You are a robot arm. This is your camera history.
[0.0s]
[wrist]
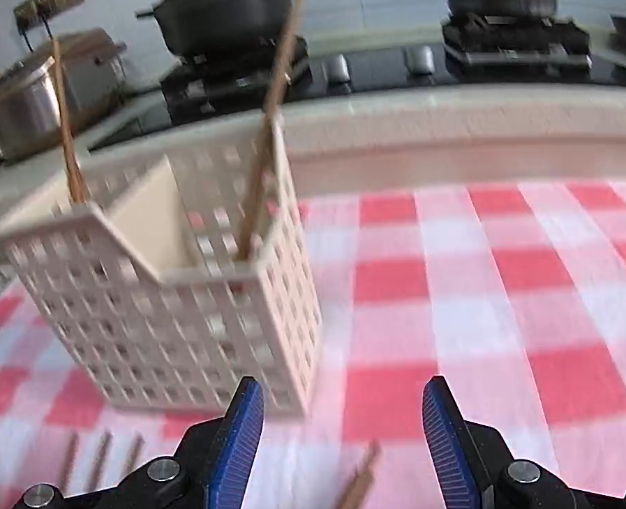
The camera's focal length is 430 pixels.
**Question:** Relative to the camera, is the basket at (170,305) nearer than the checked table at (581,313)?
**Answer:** yes

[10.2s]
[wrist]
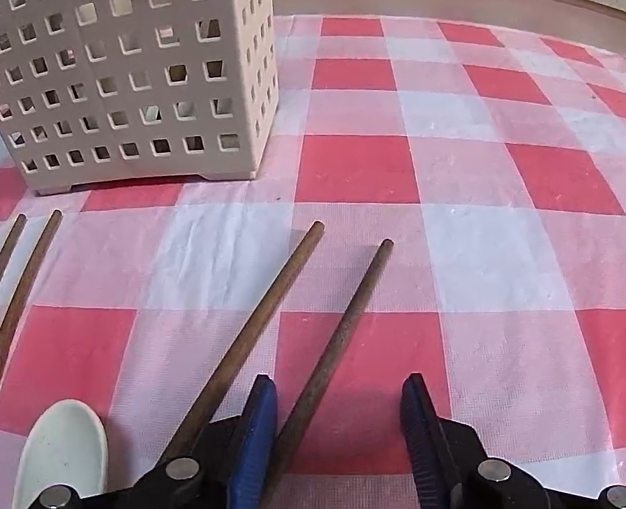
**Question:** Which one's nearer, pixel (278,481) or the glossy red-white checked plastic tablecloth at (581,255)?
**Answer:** pixel (278,481)

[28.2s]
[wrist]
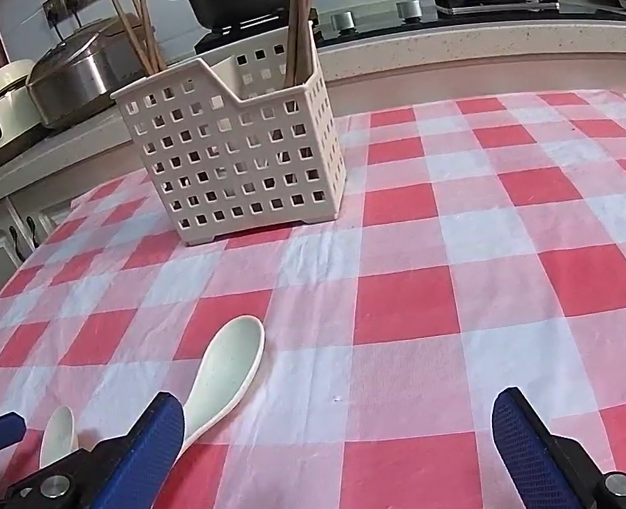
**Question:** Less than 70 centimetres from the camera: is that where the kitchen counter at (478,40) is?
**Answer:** yes

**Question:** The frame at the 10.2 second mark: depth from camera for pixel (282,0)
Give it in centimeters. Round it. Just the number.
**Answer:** 39

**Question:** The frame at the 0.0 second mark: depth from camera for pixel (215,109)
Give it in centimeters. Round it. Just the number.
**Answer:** 55

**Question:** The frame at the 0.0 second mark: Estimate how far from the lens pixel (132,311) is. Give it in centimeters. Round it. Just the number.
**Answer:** 20

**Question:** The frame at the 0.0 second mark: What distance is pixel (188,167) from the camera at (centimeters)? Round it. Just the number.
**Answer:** 24

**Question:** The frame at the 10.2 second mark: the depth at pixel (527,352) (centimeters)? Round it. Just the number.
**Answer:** 14

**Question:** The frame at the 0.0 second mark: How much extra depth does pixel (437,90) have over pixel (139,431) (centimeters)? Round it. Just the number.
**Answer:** 19

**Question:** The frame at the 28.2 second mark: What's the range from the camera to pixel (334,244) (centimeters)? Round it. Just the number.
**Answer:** 31

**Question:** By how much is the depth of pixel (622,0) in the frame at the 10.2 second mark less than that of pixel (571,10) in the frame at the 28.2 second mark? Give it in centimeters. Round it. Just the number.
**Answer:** 25

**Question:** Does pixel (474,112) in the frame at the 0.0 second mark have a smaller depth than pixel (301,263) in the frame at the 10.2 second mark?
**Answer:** no

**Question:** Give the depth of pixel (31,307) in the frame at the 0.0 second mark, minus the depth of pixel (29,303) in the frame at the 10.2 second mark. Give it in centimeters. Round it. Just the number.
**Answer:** 25

